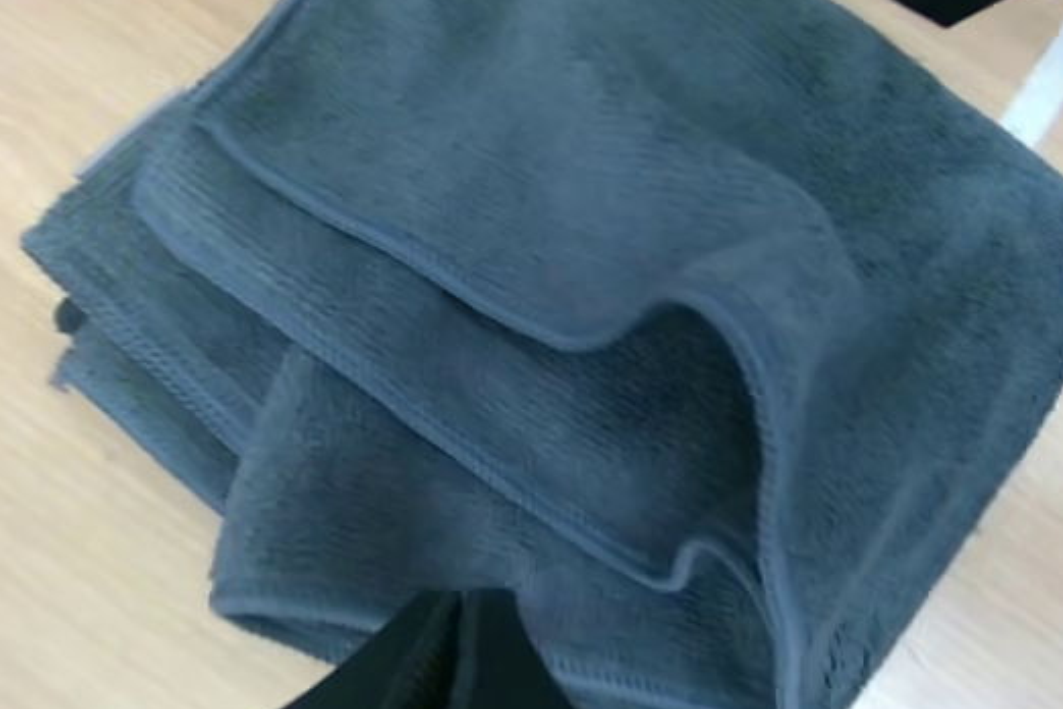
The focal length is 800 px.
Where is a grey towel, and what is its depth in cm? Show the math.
Pixel: (571, 274)
Edge pixels: (201, 83), (935, 577)
Size in the image = √((935 - 201)² + (577 - 83)²) = 885 px
Actual size ≈ 18.9 cm
Depth = focal length × actual size / size in the image = 800 × 18.9 / 885 = 17.1 cm
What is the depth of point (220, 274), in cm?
16.2
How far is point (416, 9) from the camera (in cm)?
17.9
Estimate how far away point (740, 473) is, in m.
0.172
